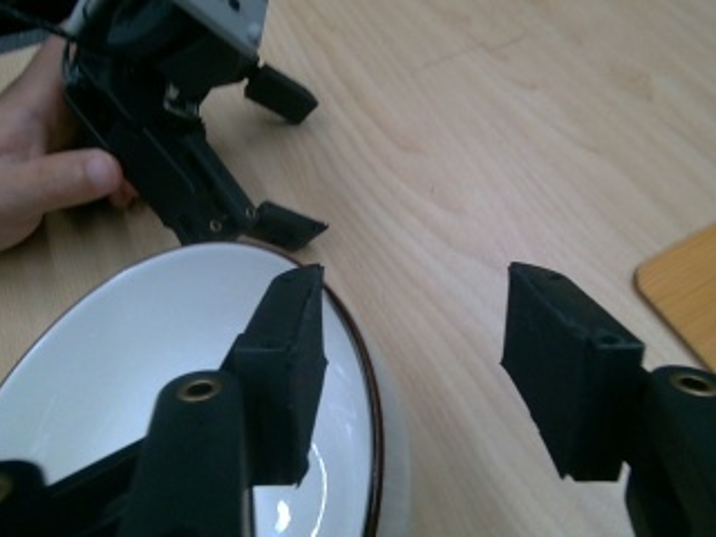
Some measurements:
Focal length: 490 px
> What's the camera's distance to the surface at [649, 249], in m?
0.264 meters
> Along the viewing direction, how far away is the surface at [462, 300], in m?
0.257 meters
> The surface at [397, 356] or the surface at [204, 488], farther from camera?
the surface at [397, 356]
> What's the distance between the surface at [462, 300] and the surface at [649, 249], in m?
0.111 meters
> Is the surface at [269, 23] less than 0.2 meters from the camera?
nope
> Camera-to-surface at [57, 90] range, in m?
0.239 meters
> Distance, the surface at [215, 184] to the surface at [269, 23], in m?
0.206 meters
